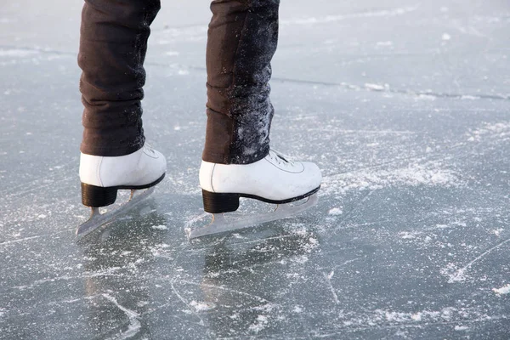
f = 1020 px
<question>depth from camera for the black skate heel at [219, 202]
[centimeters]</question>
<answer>roughly 209.0 cm</answer>
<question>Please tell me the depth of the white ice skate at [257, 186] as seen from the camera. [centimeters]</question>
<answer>roughly 211.2 cm</answer>
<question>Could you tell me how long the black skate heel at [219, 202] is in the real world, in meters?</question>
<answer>roughly 0.070 m</answer>
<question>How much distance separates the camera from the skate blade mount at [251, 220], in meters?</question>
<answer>roughly 2.164 m</answer>
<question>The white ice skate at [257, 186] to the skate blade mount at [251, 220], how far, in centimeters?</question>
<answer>roughly 9.0 cm</answer>
